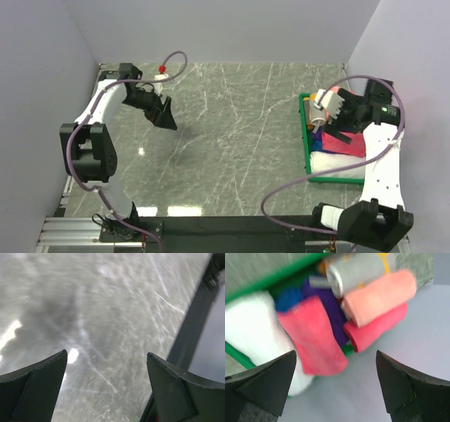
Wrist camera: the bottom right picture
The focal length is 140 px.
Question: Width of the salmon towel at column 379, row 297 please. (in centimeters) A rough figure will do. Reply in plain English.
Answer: Width-wise, the salmon towel at column 379, row 297 comes in at 6 cm.

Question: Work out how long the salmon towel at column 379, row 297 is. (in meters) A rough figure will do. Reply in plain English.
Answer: In the real world, the longest dimension of the salmon towel at column 379, row 297 is about 0.14 m.

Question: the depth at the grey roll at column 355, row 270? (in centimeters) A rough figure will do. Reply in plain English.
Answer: The grey roll at column 355, row 270 appears at a camera distance of 24 cm.

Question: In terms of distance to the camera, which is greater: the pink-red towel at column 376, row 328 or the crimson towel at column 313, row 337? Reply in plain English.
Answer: Between the crimson towel at column 313, row 337 and the pink-red towel at column 376, row 328, the one that lies farther from the camera is the pink-red towel.

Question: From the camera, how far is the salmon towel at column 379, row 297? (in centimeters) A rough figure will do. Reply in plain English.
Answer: The salmon towel at column 379, row 297 sits 25 cm from the camera.

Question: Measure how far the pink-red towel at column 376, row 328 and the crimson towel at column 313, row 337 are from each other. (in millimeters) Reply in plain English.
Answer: Measured point to point, the pink-red towel at column 376, row 328 and the crimson towel at column 313, row 337 are 137 mm apart.

